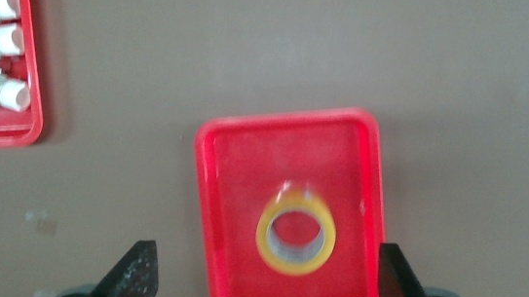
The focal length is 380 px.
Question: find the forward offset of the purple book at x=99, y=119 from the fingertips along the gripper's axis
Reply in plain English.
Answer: I can't spot any purple book.

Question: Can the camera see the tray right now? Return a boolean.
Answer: True

